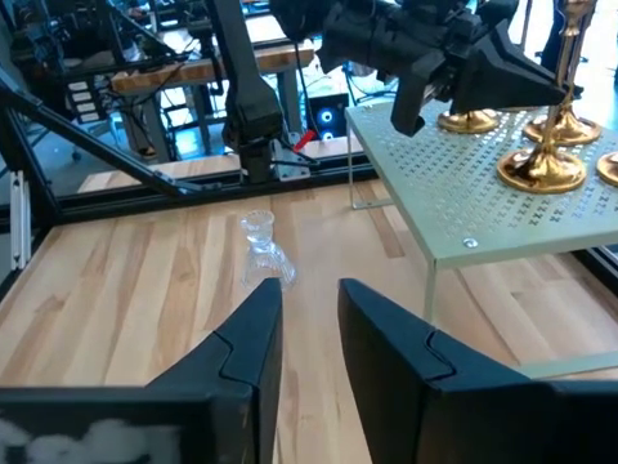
Q1. What distance separates the matt pale-green perforated metal stand located at (x=513, y=212) from the camera? Tell me briefly.
A1. Estimated at 33.4 cm.

Q2. Give an estimate of the distance between the matt pale-green perforated metal stand located at (x=513, y=212) and pixel (x=483, y=294). Answer in a sentence.
A2. The distance is about 16.5 cm.

Q3. Along the viewing direction, how far away is pixel (x=39, y=361)? Tell me briefly.
A3. About 44.1 cm from the camera.

Q4. Could you check if pixel (x=323, y=235) is closer to the camera than 100 cm? Reply YES or NO.
A4. YES

Q5. So how far away from us is pixel (x=592, y=80) in this picture? Tell me briefly.
A5. Close to 343.0 cm.

Q6. How far is it from pixel (x=592, y=80) over to pixel (x=484, y=239)? Answer in a sentence.
A6. They're about 394.8 cm apart.

